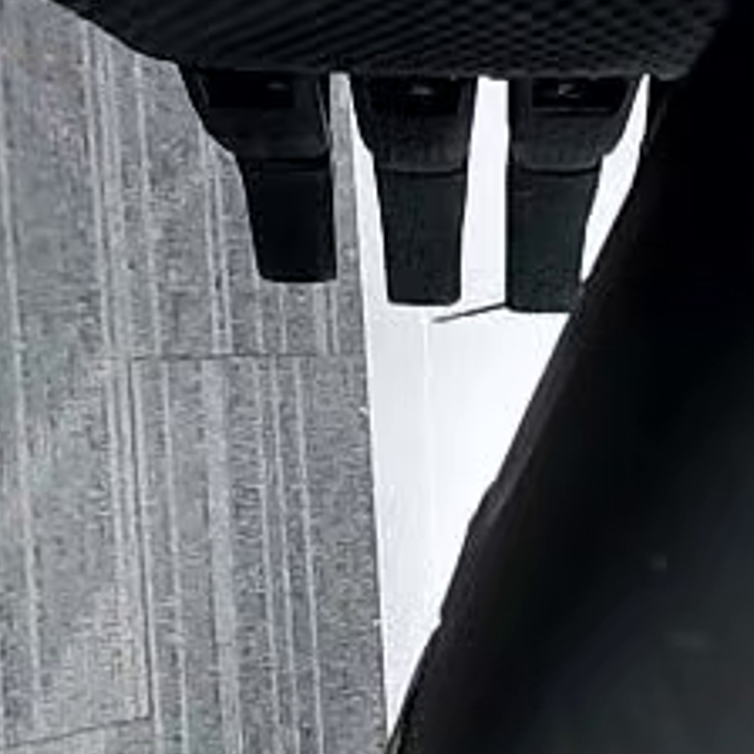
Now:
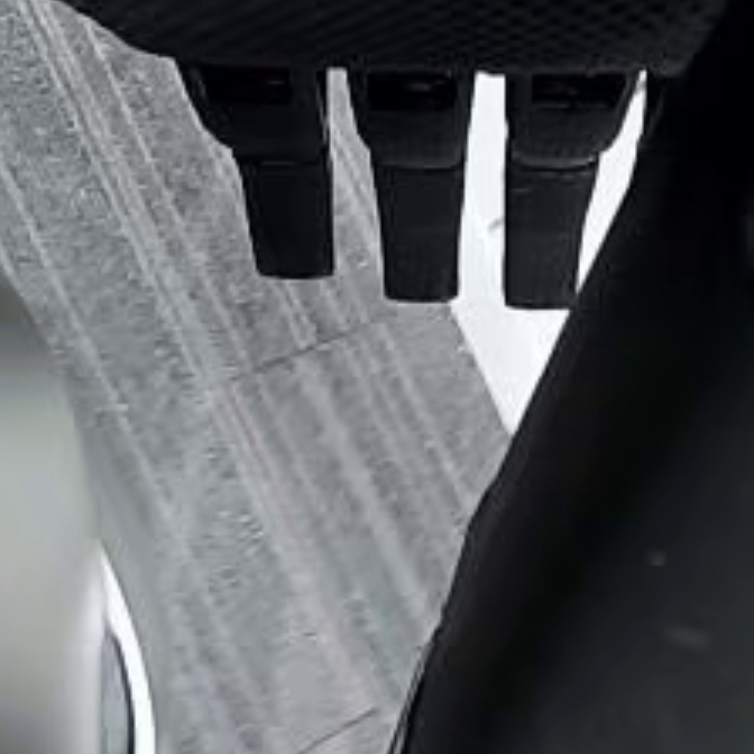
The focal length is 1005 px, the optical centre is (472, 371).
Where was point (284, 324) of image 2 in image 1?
[207, 326]
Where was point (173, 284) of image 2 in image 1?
[118, 248]
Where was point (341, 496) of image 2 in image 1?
[196, 505]
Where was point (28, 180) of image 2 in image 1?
[18, 97]
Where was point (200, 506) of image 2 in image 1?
[57, 466]
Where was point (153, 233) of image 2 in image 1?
[117, 194]
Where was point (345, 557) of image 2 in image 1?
[176, 563]
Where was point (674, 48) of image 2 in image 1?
on the gripper
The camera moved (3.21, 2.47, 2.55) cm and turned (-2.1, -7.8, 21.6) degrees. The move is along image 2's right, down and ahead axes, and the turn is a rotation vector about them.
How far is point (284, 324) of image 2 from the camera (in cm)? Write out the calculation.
Same point in image 1: (207, 326)
Lens distortion: small
Corrected for the turn = (207, 326) rotated by (2.1, 7.8, -21.6) degrees = (341, 365)
Shift in x = 341 - 284 = 57 px
Pixels from centre = 341 - 472 = -131 px
Depth = (focal length * move right - pixels from centre * move ahead) / shift = (1005 * 3.21 - (-131) * 2.55) / 57 = (3226.05 - (-334.05)) / 57 = 3560.1 / 57 = 62.5 cm
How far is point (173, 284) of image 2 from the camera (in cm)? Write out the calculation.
Same point in image 1: (118, 248)
Lens distortion: small
Corrected for the turn = (118, 248) rotated by (2.1, 7.8, -21.6) degrees = (236, 326)
Shift in x = 236 - 173 = 63 px
Pixels from centre = 236 - 472 = -236 px
Depth = (focal length * move right - pixels from centre * move ahead) / shift = (1005 * 3.21 - (-236) * 2.55) / 63 = (3226.05 - (-601.8)) / 63 = 3827.85 / 63 = 60.8 cm
